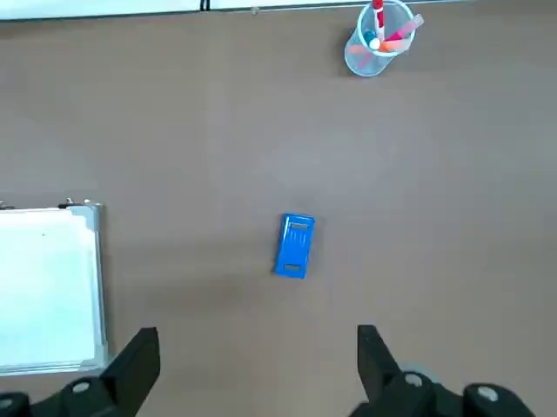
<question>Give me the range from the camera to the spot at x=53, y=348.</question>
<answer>0.60 m</answer>
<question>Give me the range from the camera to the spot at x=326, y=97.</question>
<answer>0.60 m</answer>
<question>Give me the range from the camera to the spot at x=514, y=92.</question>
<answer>0.61 m</answer>
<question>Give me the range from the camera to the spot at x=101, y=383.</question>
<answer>0.10 m</answer>
